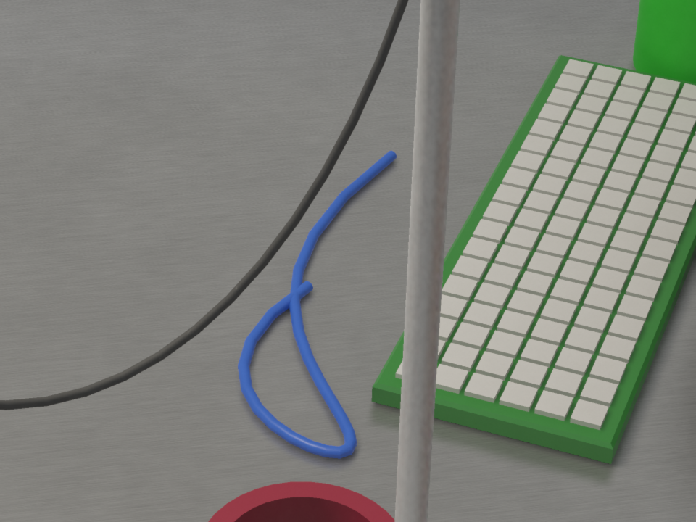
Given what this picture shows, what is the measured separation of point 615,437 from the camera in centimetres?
106.5

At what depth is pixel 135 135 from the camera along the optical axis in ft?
4.260

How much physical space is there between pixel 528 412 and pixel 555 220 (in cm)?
16.7

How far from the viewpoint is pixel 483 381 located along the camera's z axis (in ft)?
3.581

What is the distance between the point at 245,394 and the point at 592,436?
18.3cm

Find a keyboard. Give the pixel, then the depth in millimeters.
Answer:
[568,264], 1174 millimeters

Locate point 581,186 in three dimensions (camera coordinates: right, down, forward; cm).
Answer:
(13.8, -4.4, 123.6)

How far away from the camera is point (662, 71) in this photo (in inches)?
53.04

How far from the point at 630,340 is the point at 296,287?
188 mm

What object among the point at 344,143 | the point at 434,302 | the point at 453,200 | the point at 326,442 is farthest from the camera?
the point at 453,200

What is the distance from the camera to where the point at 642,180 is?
1.242 meters

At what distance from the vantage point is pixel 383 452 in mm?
1071

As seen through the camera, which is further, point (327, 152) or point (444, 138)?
point (327, 152)

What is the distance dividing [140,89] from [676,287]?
1.256 ft

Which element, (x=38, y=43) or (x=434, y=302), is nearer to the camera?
(x=434, y=302)

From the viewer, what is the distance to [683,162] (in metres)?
1.259

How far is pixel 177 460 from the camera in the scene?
3.486 ft

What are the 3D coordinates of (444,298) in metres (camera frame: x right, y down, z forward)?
(0.053, 0.021, 1.147)
